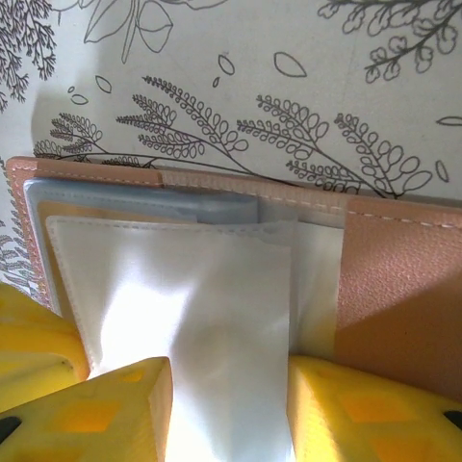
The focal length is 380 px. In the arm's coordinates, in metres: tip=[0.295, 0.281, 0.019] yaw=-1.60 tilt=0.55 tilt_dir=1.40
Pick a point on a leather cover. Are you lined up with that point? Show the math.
Leather cover: at (435, 289)
Where the gripper would land: (232, 371)
Error right in the image ≈ 0.040 m
Error up in the image ≈ 0.032 m
Image right, in the arm's axes = (cos(yaw), sin(yaw)) = (cos(-1.60), sin(-1.60)) = (-0.029, -1.000)
Image up, in the arm's axes = (-sin(yaw), cos(yaw)) = (1.000, -0.029)
Move = error right × image right + error up × image up = 0.040 × (-0.029, -1.000) + 0.032 × (1.000, -0.029) = (0.031, -0.041) m
New position = tip + move = (0.295, 0.281) + (0.031, -0.041) = (0.326, 0.240) m
Distance to move = √(0.031² + (-0.041)²) = 0.051 m
Lined up (within 0.02 m)? 0.051 ≥ 0.02, so no
